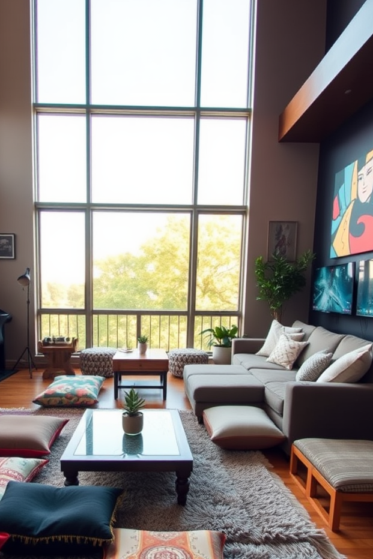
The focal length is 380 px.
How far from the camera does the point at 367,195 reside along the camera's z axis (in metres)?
4.28

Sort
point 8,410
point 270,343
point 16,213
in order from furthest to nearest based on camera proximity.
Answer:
point 16,213 → point 270,343 → point 8,410

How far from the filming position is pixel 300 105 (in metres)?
5.12

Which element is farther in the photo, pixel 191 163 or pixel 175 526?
pixel 191 163

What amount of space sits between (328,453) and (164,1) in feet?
20.8

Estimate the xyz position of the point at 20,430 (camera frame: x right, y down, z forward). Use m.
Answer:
(-1.16, 1.05, 2.41)

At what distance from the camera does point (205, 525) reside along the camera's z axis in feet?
5.90

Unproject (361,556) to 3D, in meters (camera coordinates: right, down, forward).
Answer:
(0.83, 1.32, 1.72)

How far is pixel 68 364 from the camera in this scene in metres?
4.92

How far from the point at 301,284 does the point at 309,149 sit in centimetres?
198

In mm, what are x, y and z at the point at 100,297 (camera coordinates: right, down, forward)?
(-1338, 296, 5802)

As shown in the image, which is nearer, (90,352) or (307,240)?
(90,352)

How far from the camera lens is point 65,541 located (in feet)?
4.67

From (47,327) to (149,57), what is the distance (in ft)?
13.8

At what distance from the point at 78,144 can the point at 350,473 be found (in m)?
5.52

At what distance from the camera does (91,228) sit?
5.82 meters

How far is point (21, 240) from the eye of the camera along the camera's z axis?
222 inches

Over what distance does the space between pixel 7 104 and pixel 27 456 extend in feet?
17.2

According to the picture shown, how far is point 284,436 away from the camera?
106 inches

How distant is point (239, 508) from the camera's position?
1.99m

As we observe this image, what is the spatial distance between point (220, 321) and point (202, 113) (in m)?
3.06

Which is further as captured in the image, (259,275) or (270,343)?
(259,275)

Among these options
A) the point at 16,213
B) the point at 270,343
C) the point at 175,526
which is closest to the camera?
the point at 175,526
